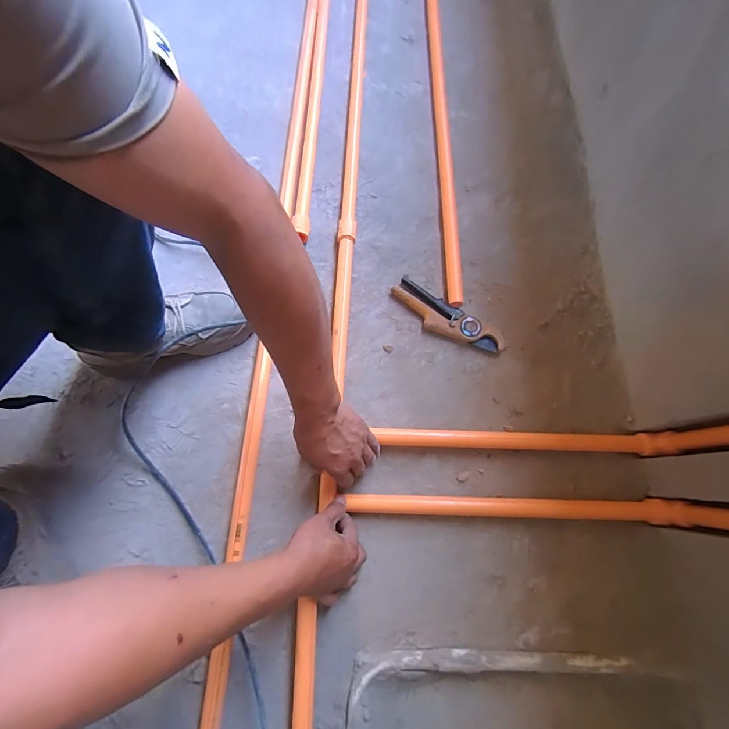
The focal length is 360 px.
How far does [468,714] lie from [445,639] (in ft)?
0.282

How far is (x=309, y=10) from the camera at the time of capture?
0.823 meters

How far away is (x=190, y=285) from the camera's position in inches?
25.97

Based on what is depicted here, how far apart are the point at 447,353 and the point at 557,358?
18.4cm

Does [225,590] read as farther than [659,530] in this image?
No

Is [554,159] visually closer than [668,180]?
No

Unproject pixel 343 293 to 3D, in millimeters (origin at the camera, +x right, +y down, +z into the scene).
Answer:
(-37, -124, 627)

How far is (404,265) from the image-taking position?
67.6cm

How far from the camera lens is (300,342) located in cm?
34.8

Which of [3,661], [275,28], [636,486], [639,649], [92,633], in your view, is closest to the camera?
[3,661]

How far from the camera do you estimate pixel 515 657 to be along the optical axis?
46.9cm

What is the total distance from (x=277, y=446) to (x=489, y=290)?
0.459 meters

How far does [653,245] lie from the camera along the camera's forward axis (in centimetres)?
60.5

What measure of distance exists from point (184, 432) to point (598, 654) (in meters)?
0.660

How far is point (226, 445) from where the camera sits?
1.884 feet

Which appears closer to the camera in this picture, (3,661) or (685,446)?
(3,661)

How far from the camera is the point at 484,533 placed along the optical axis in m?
0.534

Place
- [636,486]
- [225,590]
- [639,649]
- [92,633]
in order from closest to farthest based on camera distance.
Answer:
[92,633], [225,590], [639,649], [636,486]

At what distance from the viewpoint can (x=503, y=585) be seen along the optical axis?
51.3cm

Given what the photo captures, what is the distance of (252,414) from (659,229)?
2.389 ft

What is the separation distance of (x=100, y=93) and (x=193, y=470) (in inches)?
19.95

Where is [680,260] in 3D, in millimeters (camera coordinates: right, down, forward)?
(499, -164, 570)

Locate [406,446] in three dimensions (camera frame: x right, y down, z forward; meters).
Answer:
(0.066, 0.130, 0.572)
